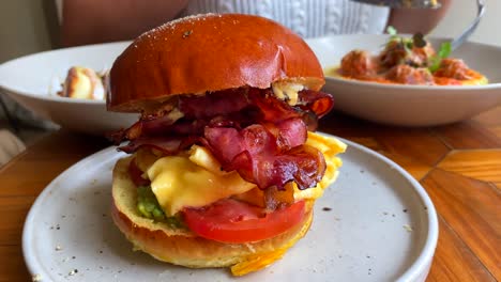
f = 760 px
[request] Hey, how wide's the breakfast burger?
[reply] 119mm
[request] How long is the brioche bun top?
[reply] 103mm
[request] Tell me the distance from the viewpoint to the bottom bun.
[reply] 379mm
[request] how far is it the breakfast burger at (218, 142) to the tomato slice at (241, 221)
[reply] 41mm
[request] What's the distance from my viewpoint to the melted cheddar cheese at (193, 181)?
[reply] 387mm
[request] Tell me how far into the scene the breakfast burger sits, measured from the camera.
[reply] 384mm
